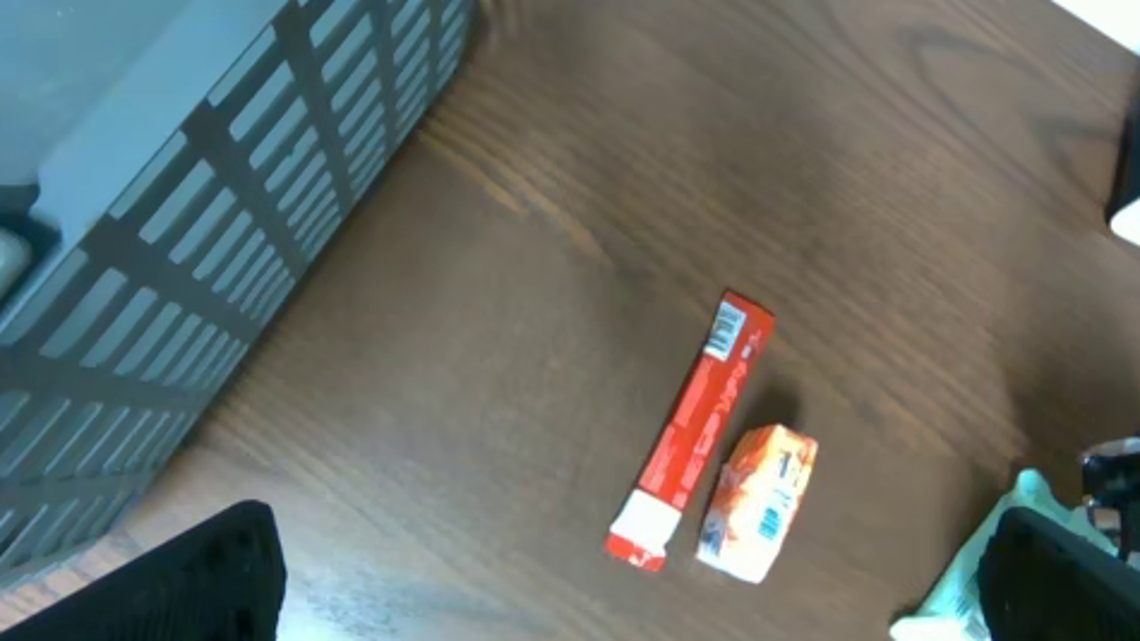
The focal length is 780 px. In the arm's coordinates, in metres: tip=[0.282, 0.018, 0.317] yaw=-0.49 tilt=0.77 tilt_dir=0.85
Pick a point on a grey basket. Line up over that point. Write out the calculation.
Grey basket: at (135, 200)
Where the gripper would land: (500, 513)
Gap right in the picture ≈ -0.107 m
Gap up in the picture ≈ 0.078 m
Picture right, in the arm's axes = (cos(yaw), sin(yaw)) = (cos(-0.49), sin(-0.49)) = (0.882, -0.471)
Picture up, in the arm's axes = (-sin(yaw), cos(yaw)) = (0.471, 0.882)
Move = gap right · picture right + gap up · picture up = -0.107 · (0.882, -0.471) + 0.078 · (0.471, 0.882) = (-0.058, 0.119) m
Goal = tip + move = (0.282, 0.018) + (-0.058, 0.119) = (0.224, 0.137) m
Distance to move = √((-0.058)² + 0.119²) = 0.132 m
Lined up before moving (within 0.02 m)? 0.132 ≥ 0.02, so no
